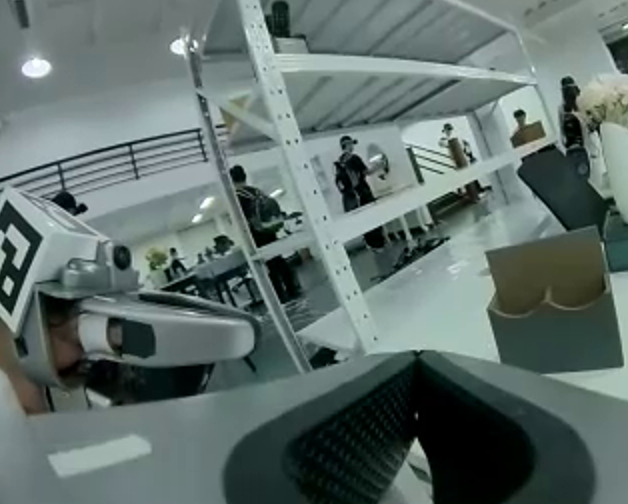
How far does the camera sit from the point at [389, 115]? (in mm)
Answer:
Roughly 1474 mm from the viewpoint.
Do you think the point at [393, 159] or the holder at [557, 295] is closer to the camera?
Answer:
The holder at [557, 295] is closer.
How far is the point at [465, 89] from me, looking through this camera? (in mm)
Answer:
It's roughly 1269 mm from the lens.
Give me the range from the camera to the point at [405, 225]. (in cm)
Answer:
The camera is 413.6 cm from the point at [405, 225].
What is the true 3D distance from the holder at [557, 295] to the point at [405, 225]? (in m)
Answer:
About 3.964 m, straight-line.
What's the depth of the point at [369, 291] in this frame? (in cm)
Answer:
The point at [369, 291] sits about 140.0 cm away.
